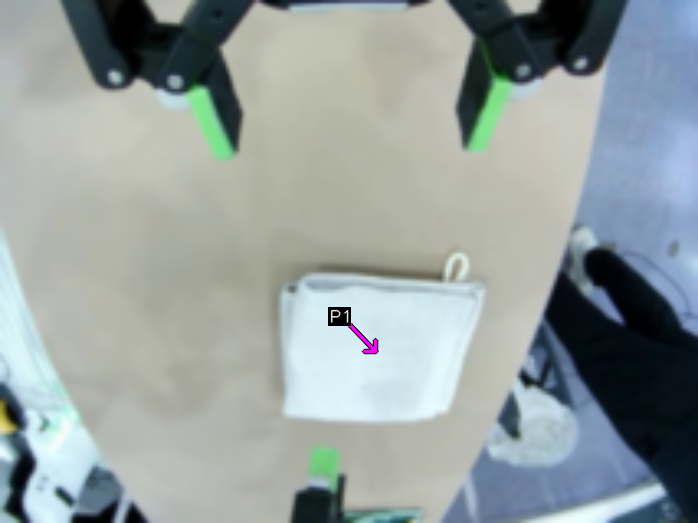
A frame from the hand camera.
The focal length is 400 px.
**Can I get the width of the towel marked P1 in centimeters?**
Approximately 18.9 cm

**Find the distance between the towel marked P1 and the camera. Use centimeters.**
Approximately 38.2 cm

